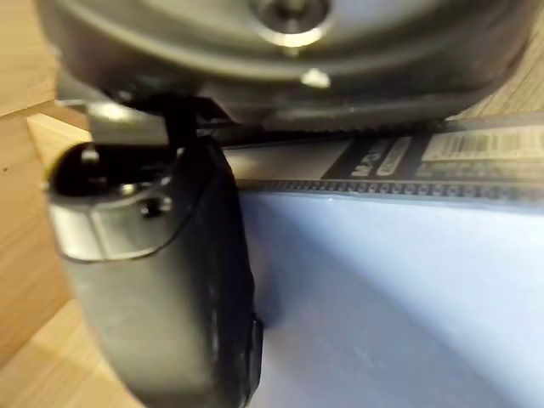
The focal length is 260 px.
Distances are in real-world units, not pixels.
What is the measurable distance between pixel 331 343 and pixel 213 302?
4.8 cm

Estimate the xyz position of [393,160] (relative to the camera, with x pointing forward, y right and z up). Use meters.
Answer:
(0.068, 0.030, 0.013)

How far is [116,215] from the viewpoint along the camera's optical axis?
1.73 inches

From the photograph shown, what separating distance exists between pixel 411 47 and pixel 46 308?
2.175 feet

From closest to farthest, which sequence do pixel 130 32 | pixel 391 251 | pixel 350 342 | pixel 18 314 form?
pixel 130 32
pixel 391 251
pixel 350 342
pixel 18 314

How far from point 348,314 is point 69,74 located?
87 mm

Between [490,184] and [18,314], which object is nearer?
[490,184]

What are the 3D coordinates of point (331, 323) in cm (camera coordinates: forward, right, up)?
(8.0, 1.7, -3.6)

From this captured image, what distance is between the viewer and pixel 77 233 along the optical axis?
4.5cm

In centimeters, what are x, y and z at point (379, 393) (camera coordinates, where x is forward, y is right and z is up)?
(8.5, 3.4, -6.2)

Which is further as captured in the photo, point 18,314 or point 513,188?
point 18,314

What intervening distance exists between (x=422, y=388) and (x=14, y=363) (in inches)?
25.64

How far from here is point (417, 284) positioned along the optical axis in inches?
2.40

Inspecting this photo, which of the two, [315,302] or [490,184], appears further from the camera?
[315,302]

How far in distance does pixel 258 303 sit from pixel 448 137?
0.255 ft

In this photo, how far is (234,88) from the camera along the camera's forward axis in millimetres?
49

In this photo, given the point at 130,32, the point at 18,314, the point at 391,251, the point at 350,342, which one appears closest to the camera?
the point at 130,32

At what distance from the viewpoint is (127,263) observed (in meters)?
0.047

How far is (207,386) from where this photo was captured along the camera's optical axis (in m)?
0.061

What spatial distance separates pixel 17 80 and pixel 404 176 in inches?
18.22

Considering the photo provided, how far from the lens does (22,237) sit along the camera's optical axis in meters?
0.397

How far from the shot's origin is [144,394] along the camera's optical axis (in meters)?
0.061

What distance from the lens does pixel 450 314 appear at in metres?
0.061
